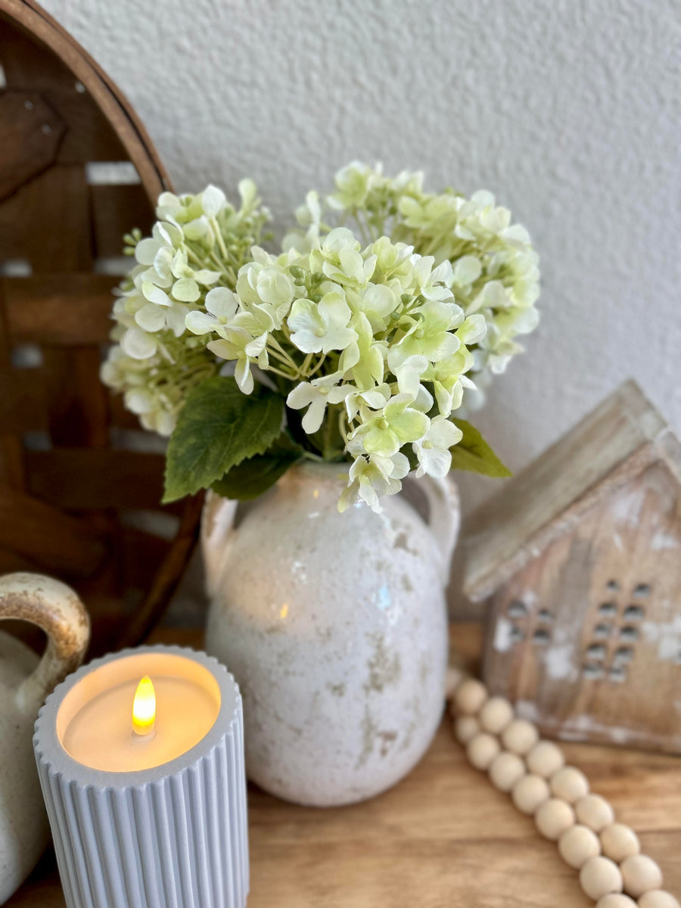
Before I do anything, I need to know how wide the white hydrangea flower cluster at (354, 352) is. roughly 115 millimetres
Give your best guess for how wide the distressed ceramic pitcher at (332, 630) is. The distressed ceramic pitcher at (332, 630): about 124 millimetres.
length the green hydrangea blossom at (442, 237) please Looks like 125 millimetres.
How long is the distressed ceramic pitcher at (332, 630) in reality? I make the distressed ceramic pitcher at (332, 630) about 177 millimetres.
